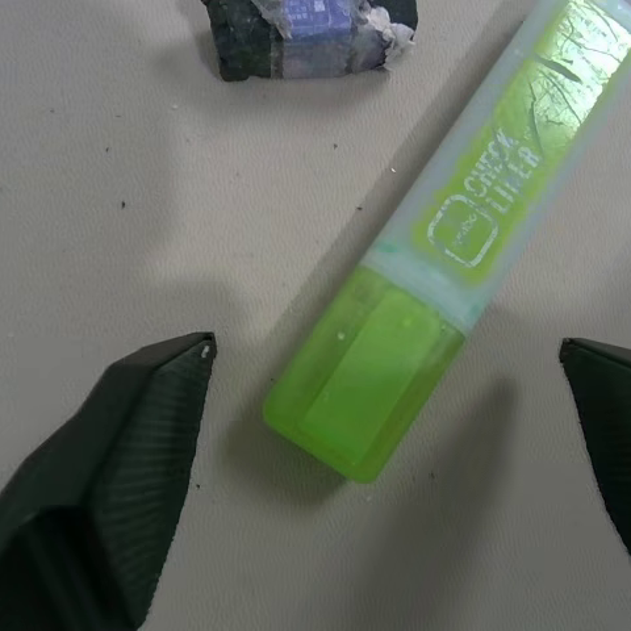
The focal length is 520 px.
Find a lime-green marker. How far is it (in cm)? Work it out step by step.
Location: (379, 349)
Endpoints: (411, 190), (513, 258)
Apparent size = √((513 - 411)² + (258 - 190)²) = 123 px
Actual size ≈ 2.3 cm
Depth = focal length × actual size / apparent size = 520 × 2.3 / 123 = 9.7 cm
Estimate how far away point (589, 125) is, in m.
0.102
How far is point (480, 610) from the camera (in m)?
0.099
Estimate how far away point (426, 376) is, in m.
0.092
